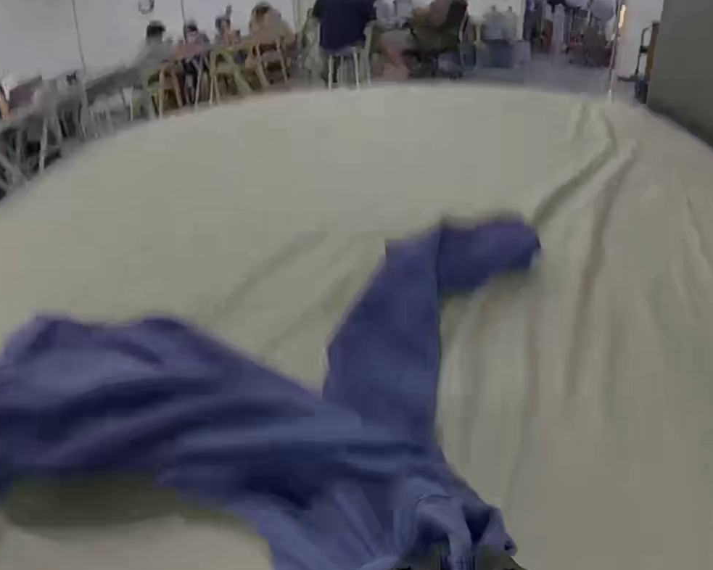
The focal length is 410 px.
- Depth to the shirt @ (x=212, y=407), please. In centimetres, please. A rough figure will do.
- 15 cm
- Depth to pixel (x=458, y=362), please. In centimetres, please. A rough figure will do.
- 24 cm
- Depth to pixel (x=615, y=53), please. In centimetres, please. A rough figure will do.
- 544 cm
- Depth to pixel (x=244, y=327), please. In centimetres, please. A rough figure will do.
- 29 cm
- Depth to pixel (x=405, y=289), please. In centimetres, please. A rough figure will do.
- 27 cm
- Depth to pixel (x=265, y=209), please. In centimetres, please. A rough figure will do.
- 46 cm
